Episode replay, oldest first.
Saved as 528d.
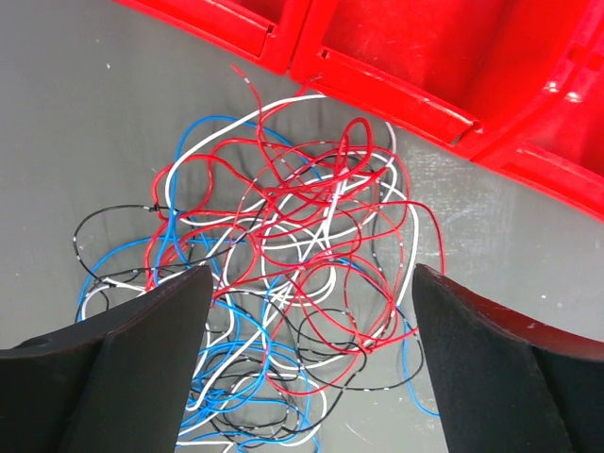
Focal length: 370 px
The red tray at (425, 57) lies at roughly 23.0 cm from the camera.
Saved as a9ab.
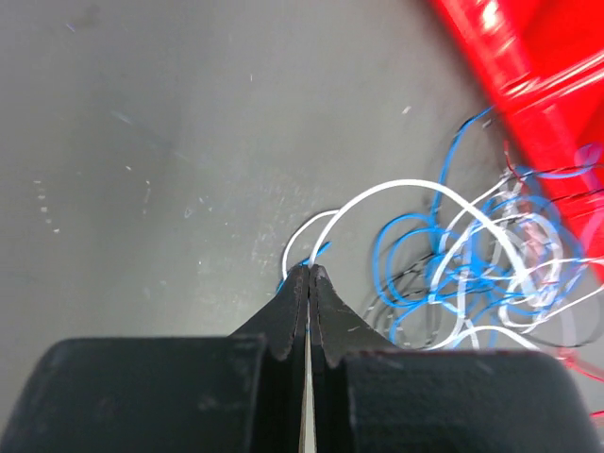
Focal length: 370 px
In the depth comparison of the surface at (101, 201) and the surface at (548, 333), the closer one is the surface at (101, 201).
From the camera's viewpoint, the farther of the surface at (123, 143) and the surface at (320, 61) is the surface at (320, 61).
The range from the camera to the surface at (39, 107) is 17.8 cm.
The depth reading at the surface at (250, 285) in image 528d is 27.5 cm.
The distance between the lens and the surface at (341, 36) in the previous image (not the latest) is 22.4 cm.
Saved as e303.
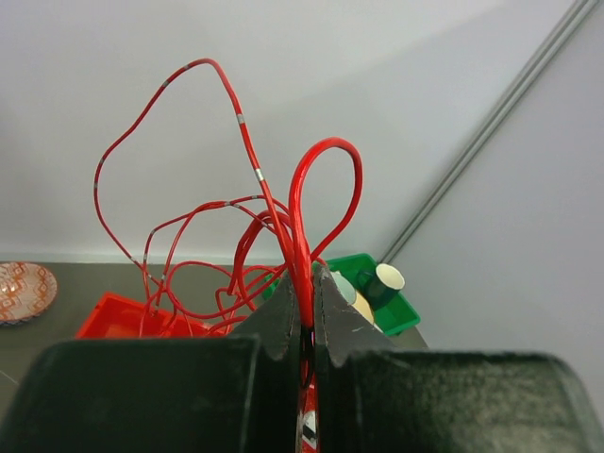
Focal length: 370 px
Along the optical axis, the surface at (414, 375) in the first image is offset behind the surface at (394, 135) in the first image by 5.8 cm.
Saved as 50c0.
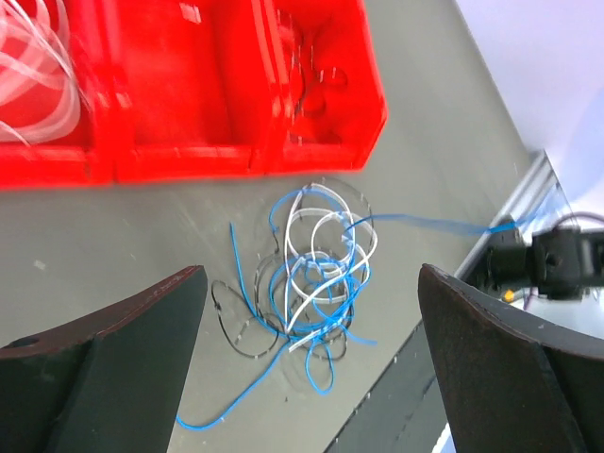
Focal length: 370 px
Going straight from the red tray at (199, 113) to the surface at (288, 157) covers 9.1 cm.
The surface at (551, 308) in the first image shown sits 29.2 cm from the camera.
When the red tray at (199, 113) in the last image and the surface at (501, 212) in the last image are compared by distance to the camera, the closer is the red tray at (199, 113) in the last image.
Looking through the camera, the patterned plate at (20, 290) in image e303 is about 63.7 cm away.
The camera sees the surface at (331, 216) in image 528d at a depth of 25.7 cm.
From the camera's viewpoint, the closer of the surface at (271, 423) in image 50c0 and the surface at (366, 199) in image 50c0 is the surface at (271, 423) in image 50c0.
